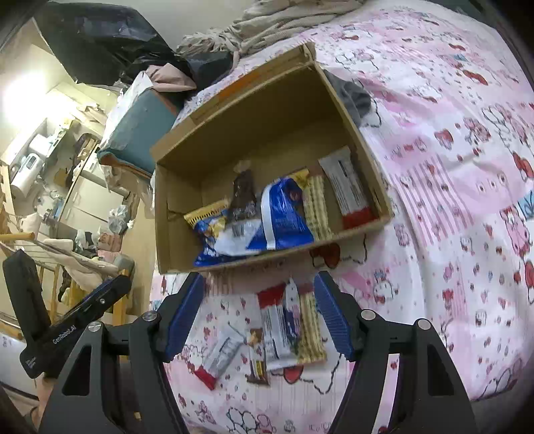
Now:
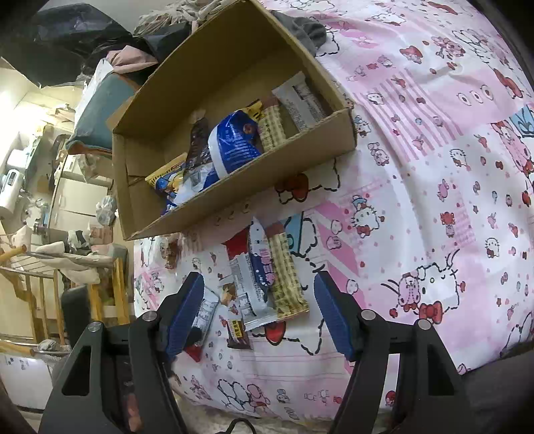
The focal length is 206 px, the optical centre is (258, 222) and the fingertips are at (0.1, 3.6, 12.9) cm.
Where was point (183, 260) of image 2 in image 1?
[211, 299]
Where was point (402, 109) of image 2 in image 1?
[428, 195]
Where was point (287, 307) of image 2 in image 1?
[308, 354]
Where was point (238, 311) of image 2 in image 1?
[262, 353]
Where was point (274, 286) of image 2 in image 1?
[300, 337]
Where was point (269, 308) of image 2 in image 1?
[292, 354]
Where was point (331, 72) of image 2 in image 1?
[373, 149]
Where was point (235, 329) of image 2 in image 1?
[257, 367]
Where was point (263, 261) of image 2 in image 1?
[294, 316]
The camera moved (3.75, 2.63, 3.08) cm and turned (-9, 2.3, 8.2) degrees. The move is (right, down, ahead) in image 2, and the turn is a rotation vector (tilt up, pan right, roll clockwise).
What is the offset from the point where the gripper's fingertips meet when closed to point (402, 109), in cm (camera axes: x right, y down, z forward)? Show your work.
In image 1: (428, 195)
Lens distortion: too large to triangulate
Depth by eye ≈ 14.3 cm
Right of the camera ≈ 14.2 cm
Down from the camera ≈ -11.1 cm
Offset = (right, down, depth) - fingertips = (14.2, -11.1, 14.3) - (0.1, 3.6, 12.9) = (14.1, -14.7, 1.4) cm
Between the fingers? no
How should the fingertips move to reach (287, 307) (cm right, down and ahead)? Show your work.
In image 1: (308, 354)
Lens distortion: too large to triangulate
Depth by eye ≈ 17.6 cm
Right of the camera ≈ 2.6 cm
Down from the camera ≈ 7.8 cm
Offset = (right, down, depth) - fingertips = (2.6, 7.8, 17.6) - (0.1, 3.6, 12.9) = (2.5, 4.2, 4.7) cm
Between the fingers? no
